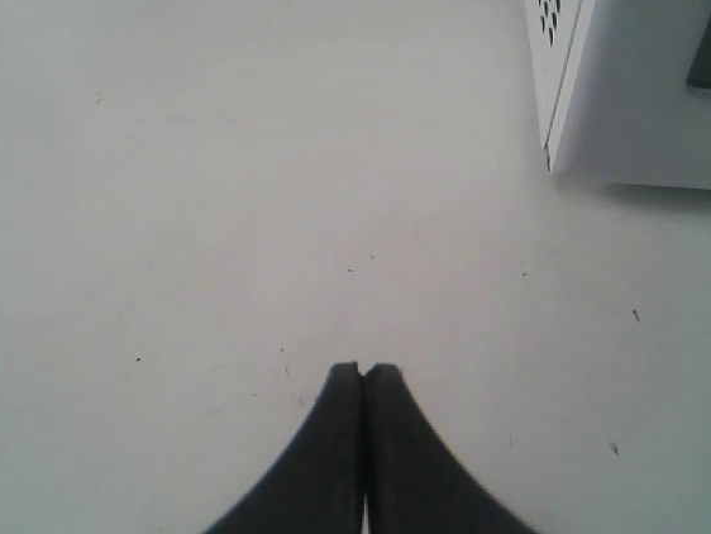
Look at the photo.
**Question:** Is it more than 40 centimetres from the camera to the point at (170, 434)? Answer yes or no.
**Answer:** no

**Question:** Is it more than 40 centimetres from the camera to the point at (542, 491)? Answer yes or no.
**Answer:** no

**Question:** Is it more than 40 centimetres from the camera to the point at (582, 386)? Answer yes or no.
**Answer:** no

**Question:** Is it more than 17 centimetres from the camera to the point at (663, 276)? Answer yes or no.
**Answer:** yes

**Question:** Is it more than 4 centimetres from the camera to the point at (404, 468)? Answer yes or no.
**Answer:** yes

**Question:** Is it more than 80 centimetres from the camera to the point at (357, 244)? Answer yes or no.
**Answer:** no

